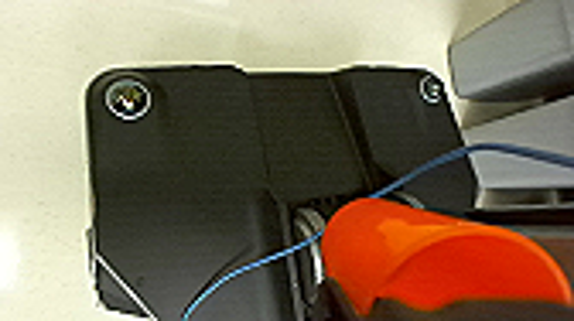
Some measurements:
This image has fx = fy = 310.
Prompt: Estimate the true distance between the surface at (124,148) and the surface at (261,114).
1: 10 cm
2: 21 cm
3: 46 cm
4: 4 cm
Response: 2

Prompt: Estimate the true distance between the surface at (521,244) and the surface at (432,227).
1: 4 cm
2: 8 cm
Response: 1

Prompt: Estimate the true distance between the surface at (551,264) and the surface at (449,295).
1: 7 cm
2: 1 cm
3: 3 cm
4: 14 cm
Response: 1

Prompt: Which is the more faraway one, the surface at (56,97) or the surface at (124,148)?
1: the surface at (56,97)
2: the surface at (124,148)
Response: 1

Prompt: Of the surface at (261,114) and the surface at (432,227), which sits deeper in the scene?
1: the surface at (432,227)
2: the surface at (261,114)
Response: 2

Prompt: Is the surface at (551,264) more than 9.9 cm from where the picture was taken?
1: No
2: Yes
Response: 2

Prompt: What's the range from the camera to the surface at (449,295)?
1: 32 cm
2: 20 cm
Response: 2

